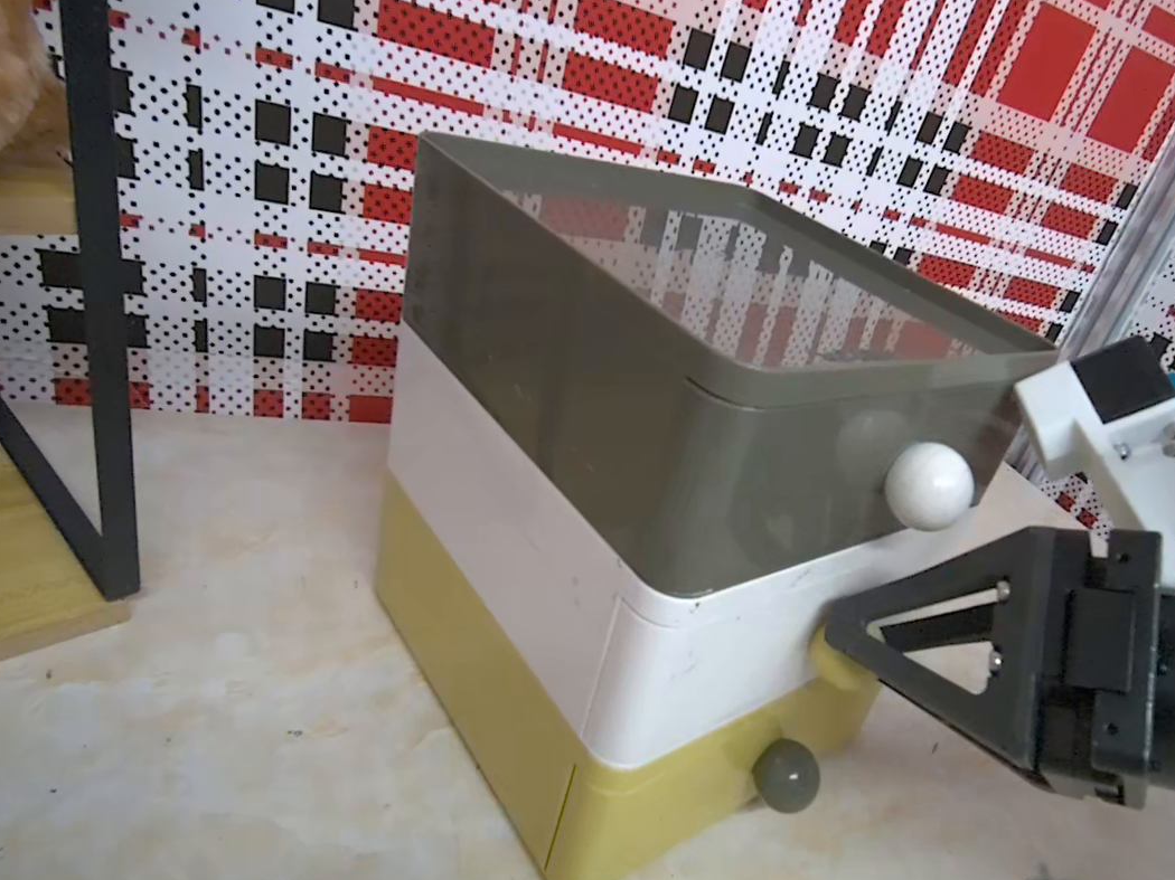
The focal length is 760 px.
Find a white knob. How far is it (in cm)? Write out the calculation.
Location: (927, 482)
Edge pixels: (897, 518), (960, 455)
Size in pixels = √((960 − 897)² + (518 − 455)²) = 89 px
Actual size ≈ 2.8 cm
Depth = focal length × actual size ÷ size in pixels = 760 × 2.8 ÷ 89 = 23.9 cm
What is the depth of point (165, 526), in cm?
39.5
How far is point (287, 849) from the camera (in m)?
0.280
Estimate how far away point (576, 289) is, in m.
0.224
